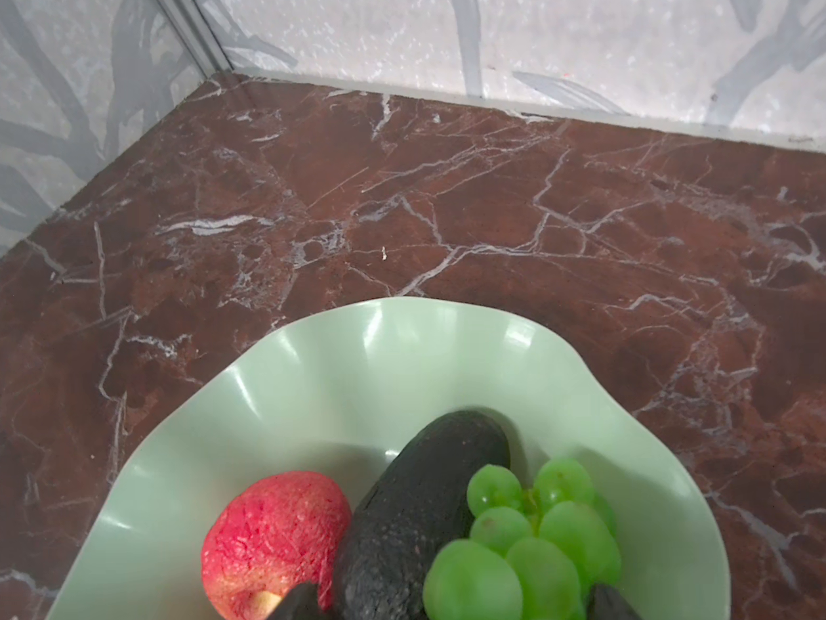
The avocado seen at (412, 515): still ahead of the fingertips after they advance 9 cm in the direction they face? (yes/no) No.
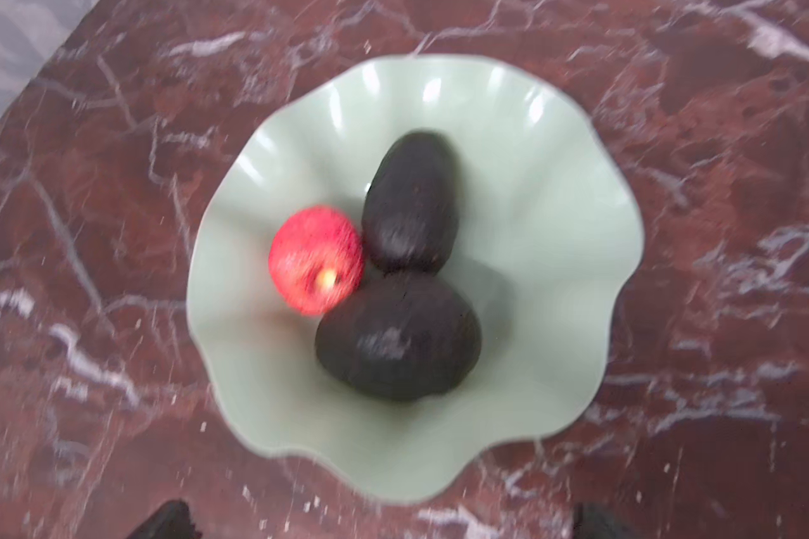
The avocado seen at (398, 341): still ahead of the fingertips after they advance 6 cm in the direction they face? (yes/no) Yes.
